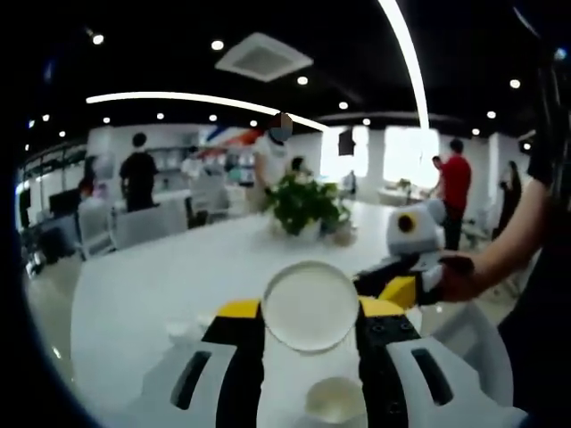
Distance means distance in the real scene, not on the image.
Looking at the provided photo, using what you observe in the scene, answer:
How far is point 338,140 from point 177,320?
2.503 meters

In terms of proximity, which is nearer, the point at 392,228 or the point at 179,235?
the point at 392,228

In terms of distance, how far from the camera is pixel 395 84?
9.044 ft

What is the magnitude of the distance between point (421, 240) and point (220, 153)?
561.6 centimetres

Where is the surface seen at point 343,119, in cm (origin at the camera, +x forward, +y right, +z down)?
(533.6, 122.3, -314.4)

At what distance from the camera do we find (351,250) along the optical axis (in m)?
0.854

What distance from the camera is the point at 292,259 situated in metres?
0.759

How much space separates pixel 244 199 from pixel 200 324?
8.219ft

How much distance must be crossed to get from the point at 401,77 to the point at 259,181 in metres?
3.295

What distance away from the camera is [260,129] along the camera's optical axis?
5.693 m

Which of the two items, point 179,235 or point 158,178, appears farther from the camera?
point 158,178

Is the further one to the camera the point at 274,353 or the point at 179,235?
the point at 179,235

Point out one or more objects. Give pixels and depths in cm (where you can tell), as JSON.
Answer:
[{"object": "potted plant", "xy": [308, 203], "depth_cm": 79.3}, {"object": "white table", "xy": [161, 285], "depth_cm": 48.3}, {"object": "white paper cup", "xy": [310, 305]}]

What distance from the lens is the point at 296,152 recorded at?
6.375 metres

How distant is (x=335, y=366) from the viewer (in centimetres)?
29.3

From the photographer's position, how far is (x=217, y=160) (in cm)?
478.3

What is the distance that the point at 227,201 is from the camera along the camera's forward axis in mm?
2300

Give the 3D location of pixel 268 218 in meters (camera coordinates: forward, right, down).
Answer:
(1.354, -0.267, -0.011)
